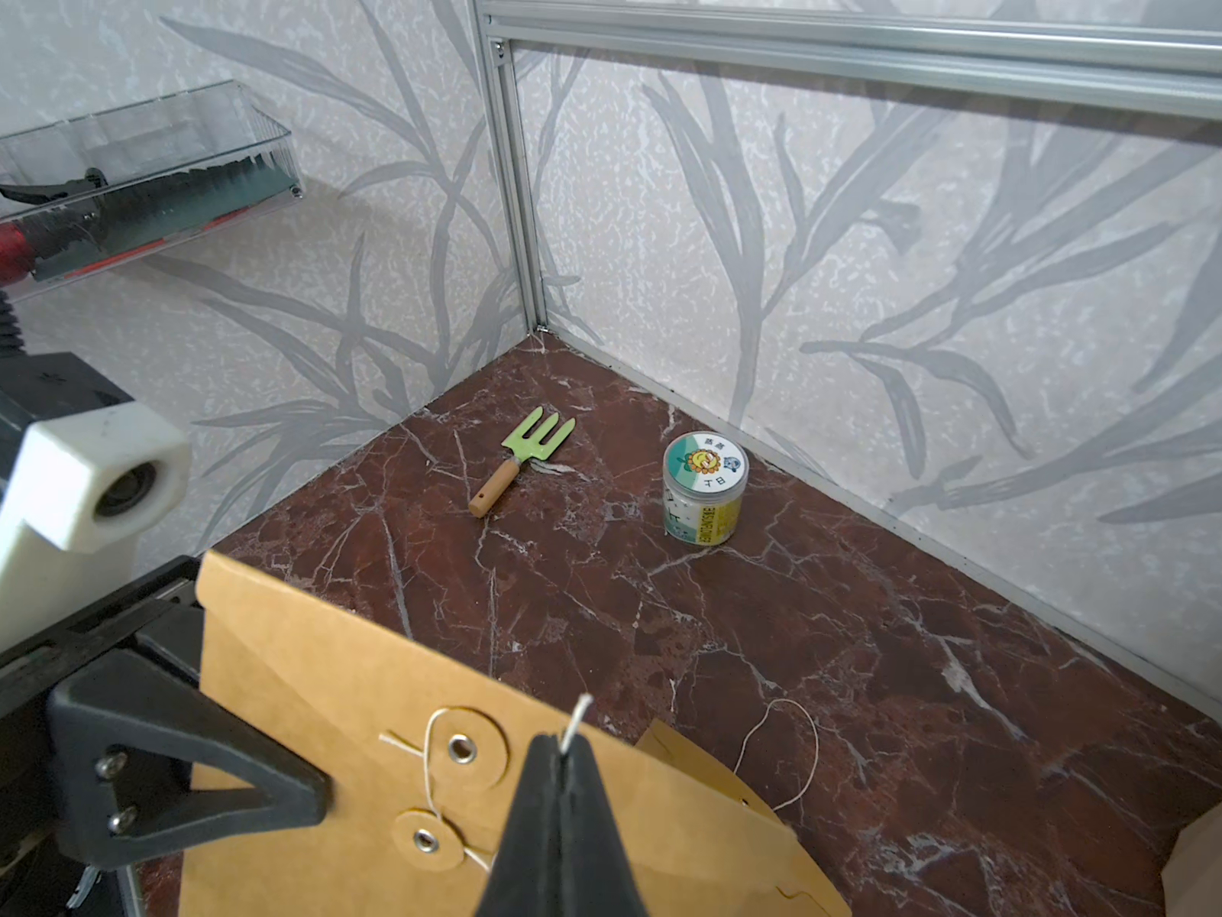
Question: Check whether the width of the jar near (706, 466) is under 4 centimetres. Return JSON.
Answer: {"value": false}

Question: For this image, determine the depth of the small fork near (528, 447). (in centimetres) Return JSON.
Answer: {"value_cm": 68}

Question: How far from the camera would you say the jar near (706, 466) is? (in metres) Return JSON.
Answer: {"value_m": 0.52}

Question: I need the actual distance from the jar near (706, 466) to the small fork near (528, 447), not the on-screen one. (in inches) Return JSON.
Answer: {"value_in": 10}

